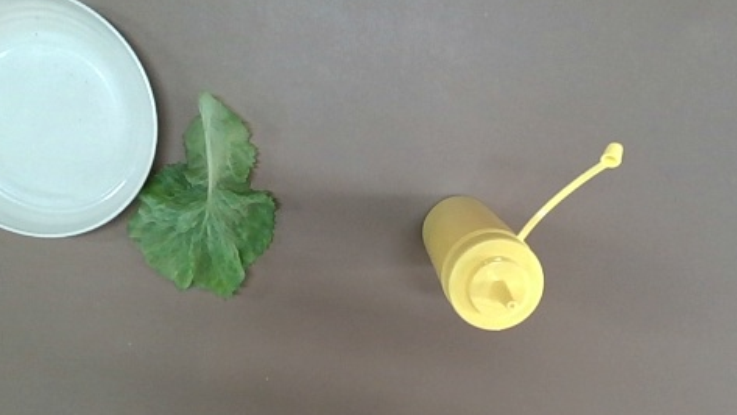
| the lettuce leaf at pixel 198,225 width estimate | 11 centimeters |
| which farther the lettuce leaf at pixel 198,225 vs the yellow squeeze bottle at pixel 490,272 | The lettuce leaf |
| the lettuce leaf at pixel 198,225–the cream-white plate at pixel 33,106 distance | 17 centimeters |
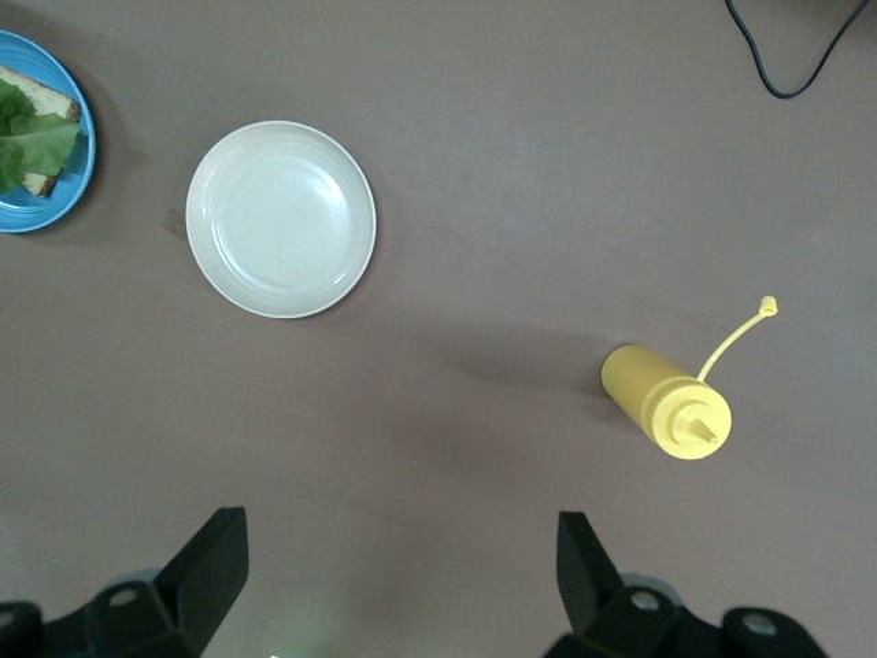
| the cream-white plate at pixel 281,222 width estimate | 20 centimeters |
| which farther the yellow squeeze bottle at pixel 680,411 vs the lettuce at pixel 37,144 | The lettuce |
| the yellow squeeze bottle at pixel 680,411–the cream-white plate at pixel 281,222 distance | 42 centimeters |
